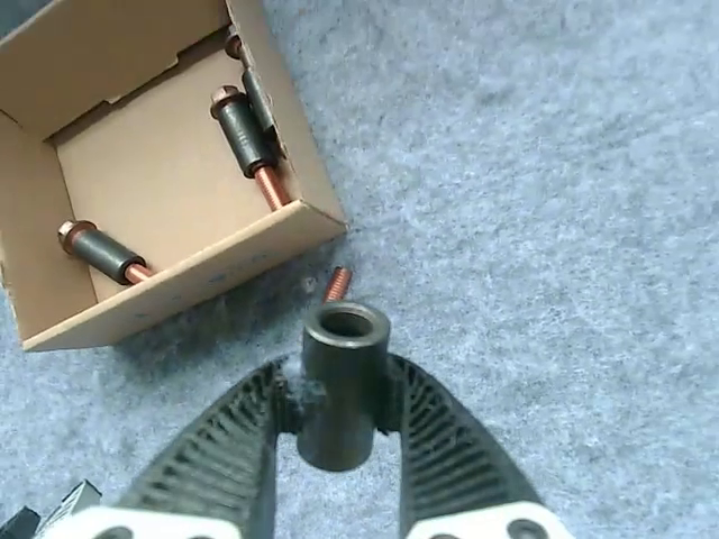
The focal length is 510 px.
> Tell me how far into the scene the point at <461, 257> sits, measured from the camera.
22.7 centimeters.
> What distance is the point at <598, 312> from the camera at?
20.9 centimeters.
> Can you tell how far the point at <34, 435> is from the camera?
28.8 centimeters.
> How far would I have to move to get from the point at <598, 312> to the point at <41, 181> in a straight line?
29.2 centimeters.
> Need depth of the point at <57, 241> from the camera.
27.4 centimeters.
